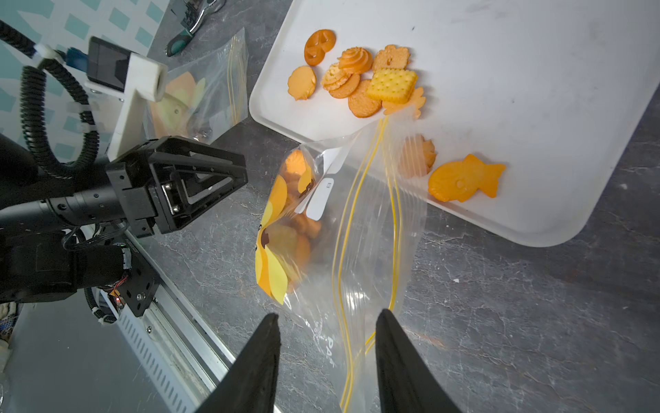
The white tray near (539, 75) or the ziploc bag near (202, 105) — which is the hand nearer to?
Answer:
the white tray
